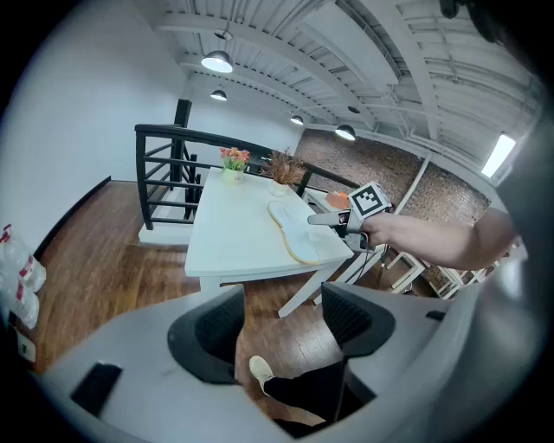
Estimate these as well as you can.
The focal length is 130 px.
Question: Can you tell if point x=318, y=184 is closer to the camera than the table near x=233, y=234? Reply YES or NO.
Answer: NO

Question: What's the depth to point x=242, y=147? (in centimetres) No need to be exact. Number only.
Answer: 85

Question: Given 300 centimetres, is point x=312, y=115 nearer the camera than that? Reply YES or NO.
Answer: NO

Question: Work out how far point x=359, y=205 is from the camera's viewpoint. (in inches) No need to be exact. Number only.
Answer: 10

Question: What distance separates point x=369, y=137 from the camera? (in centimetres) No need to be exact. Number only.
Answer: 328

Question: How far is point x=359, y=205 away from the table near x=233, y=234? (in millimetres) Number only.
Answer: 348

